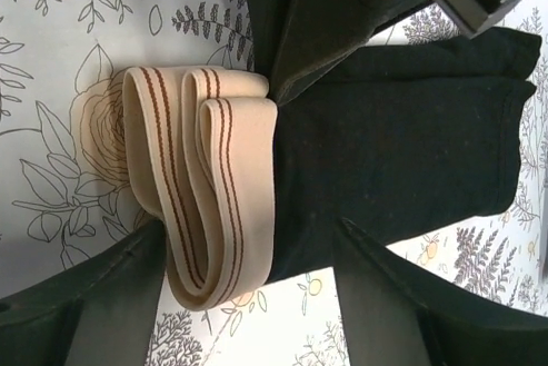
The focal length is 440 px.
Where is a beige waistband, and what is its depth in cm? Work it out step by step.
Pixel: (200, 124)
Edge pixels: (200, 69), (200, 309)
Apparent size = 309 - 69 = 240 px
True size ≈ 7.2 cm
Depth = focal length * true size / apparent size = 440 * 7.2 / 240 = 13.2 cm
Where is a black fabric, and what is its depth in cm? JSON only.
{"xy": [400, 145], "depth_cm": 19.5}
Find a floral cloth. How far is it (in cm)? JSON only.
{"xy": [30, 1], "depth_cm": 12.1}
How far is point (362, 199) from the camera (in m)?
0.19
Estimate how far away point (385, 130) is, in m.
0.19
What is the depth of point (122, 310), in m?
0.10
